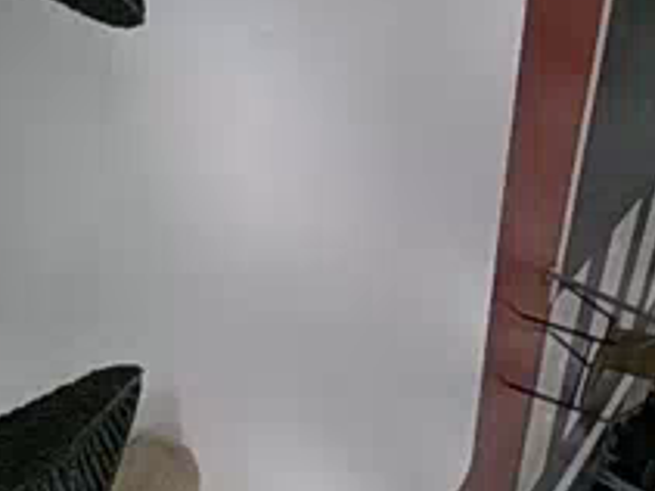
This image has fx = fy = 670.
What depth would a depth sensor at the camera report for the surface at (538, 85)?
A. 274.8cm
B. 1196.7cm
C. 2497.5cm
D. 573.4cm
A
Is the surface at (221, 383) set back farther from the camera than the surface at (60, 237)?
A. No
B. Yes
B
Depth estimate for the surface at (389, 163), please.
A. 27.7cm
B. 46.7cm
B
